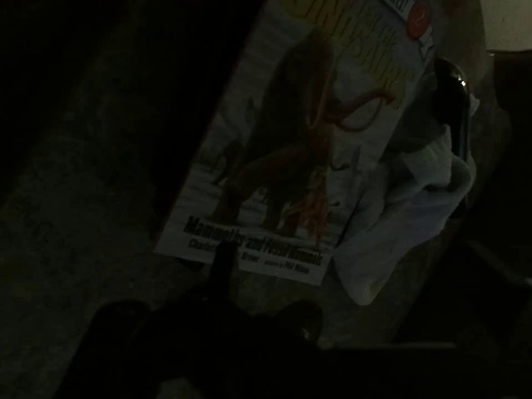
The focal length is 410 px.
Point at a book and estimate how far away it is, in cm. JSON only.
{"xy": [335, 57], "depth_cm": 24.9}
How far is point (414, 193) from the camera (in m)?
0.34
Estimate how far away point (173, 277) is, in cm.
30.0
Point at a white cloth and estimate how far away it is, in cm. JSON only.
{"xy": [407, 206], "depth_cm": 36.5}
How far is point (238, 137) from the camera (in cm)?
22.5
